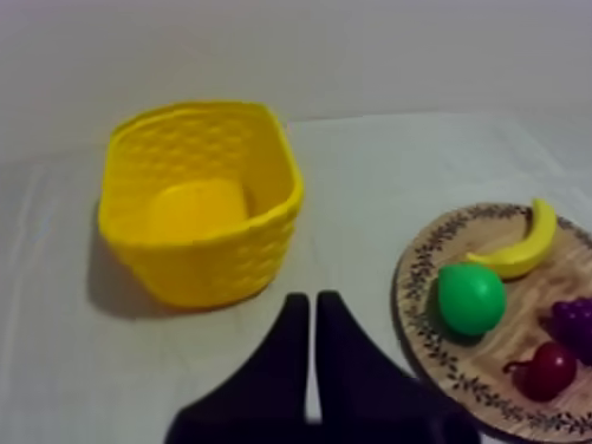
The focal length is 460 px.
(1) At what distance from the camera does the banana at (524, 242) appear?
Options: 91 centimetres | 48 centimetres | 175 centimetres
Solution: 48 centimetres
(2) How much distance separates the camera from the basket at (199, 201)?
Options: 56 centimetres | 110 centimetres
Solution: 56 centimetres
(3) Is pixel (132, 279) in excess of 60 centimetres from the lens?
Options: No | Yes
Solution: No
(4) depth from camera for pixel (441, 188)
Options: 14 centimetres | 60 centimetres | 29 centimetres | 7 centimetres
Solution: 60 centimetres
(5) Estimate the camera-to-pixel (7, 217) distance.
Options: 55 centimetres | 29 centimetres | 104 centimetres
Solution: 55 centimetres
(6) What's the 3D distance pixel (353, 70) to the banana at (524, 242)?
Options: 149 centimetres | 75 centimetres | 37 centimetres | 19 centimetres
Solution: 37 centimetres
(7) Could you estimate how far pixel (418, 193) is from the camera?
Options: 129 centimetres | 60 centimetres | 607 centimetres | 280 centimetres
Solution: 60 centimetres
